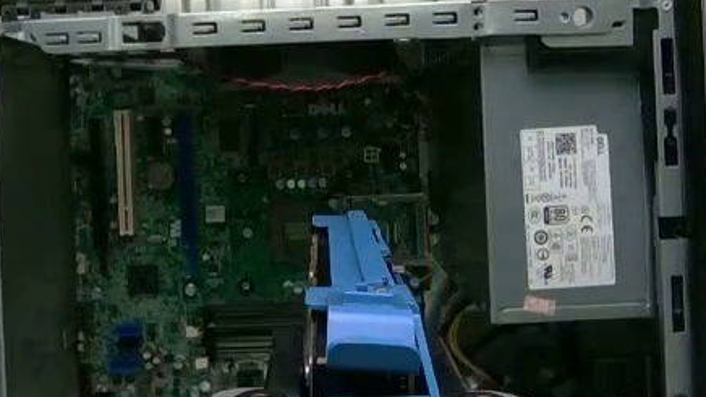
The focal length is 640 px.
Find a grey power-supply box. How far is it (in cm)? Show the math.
Location: (567, 201)
Edges: (563, 67), (572, 318)
Span in pixels = sqrt((572 - 563)^2 + (318 - 67)^2) = 251 px
True span: about 12.2 cm
Depth = focal length * true span / span in pixels = 640 * 12.2 / 251 = 31.1 cm
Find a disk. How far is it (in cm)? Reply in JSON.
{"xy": [366, 331], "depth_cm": 12.7}
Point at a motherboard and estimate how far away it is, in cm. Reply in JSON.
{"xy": [233, 232], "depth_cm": 45.1}
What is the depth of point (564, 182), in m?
0.309
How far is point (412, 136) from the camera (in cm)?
45.0
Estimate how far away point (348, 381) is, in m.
0.127
